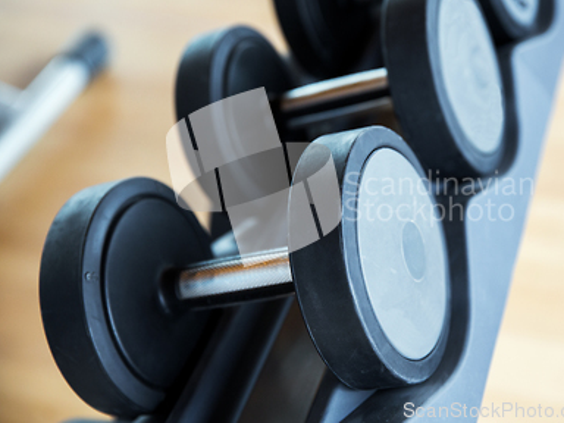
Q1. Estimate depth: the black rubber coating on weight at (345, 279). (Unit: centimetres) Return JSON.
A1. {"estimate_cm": 51.3}

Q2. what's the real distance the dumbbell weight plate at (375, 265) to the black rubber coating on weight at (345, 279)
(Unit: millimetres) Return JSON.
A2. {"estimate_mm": 31}

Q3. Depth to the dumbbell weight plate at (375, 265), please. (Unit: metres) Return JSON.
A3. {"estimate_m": 0.538}

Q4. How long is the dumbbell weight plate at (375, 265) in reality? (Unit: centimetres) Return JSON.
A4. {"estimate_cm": 14.8}

